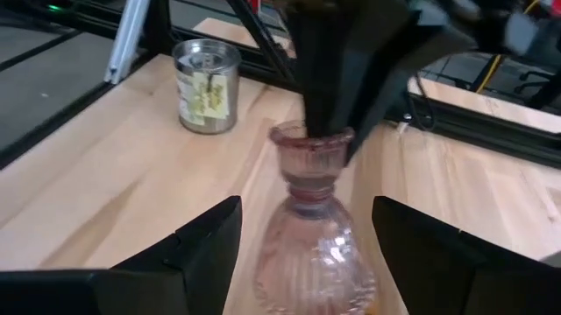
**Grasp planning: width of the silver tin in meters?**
0.066 metres

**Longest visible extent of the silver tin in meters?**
0.111 metres

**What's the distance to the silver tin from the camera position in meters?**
0.315 metres

